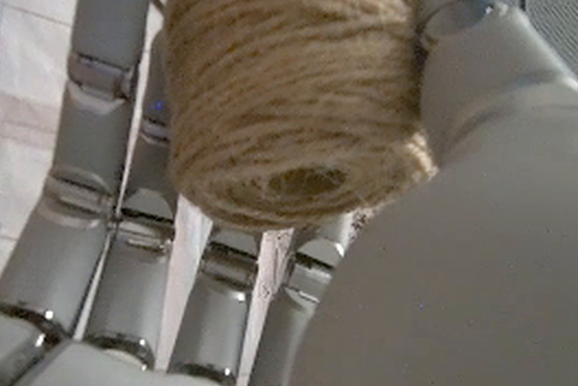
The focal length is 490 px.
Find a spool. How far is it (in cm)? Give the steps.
Position in the image: (292, 23)
Opposite edges: (167, 38), (423, 38)
Size in the image = 423 - 167 = 256 px
Real size: about 5.2 cm
Distance from the camera = focal length * real size / size in the image = 490 * 5.2 / 256 = 10.0 cm
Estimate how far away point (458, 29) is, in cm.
8.8
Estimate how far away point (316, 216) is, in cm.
10.7
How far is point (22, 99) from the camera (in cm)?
43.7
